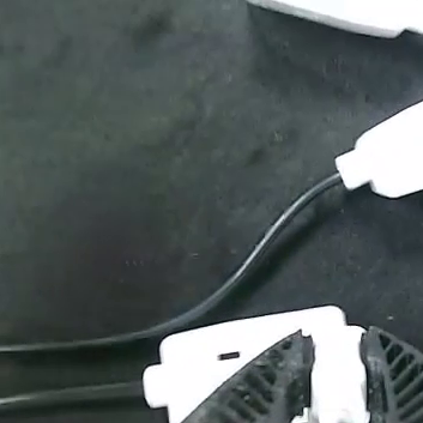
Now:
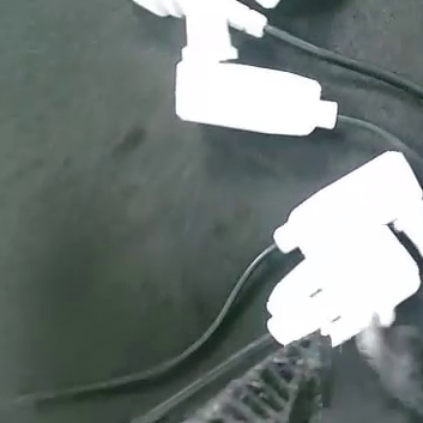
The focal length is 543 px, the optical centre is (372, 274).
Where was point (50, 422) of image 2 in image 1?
out of view
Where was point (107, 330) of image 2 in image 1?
[92, 275]
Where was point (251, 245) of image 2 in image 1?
[299, 180]
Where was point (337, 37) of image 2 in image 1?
out of view
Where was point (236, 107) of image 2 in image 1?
out of view
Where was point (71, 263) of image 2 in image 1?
[54, 180]
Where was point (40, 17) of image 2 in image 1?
out of view
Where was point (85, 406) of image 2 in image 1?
[48, 378]
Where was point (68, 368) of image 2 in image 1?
[32, 323]
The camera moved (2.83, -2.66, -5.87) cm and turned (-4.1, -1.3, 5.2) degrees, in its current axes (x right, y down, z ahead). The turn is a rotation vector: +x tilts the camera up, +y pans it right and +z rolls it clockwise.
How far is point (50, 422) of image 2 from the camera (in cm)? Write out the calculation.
In image 1: out of view, so can't triangulate
Depth: about 22.2 cm
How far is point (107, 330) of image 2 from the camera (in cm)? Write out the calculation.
In image 1: (92, 275)
Lens distortion: small
Without the rotation = (92, 275) rotated by (4.1, 1.3, -5.2) degrees = (107, 261)
Shift in y = 261 - 330 = -69 px
Pixels from centre = 261 - 274 = -13 px
Depth = (focal length * move down - pixels from centre * move ahead) / shift = (543 * (-2.66) - (-13) * (-5.87)) / (-69) = (-1444.38 - 76.31) / (-69) = -1520.69 / (-69) = 22.0 cm
